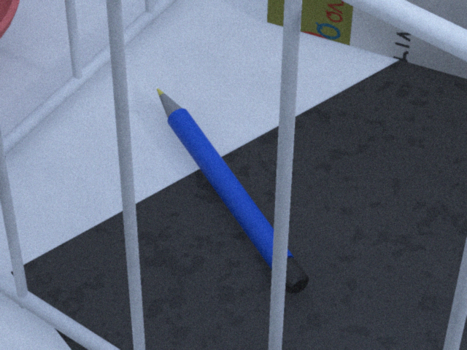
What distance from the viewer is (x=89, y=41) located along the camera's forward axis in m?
0.61

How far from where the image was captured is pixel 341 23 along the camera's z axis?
59.6cm

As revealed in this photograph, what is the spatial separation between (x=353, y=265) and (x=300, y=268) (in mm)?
23

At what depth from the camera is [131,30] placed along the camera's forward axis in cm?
60.0

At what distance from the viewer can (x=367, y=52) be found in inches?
23.75

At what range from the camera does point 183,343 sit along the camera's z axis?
0.51 m

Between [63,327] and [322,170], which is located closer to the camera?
[63,327]

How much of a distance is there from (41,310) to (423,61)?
7.51 inches

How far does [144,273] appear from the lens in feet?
1.74

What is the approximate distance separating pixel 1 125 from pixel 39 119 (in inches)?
0.66

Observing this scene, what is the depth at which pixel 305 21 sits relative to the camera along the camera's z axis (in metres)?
0.60

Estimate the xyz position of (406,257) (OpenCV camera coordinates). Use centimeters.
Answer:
(6.3, 3.0, 53.4)

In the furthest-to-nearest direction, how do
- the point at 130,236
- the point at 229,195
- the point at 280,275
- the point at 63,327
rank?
the point at 229,195 > the point at 63,327 > the point at 130,236 > the point at 280,275

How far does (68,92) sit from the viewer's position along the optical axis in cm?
57.9

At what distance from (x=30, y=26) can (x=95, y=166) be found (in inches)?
3.27

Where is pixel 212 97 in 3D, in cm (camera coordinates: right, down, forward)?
(-0.8, -3.1, 58.6)

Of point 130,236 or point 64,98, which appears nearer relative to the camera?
point 130,236
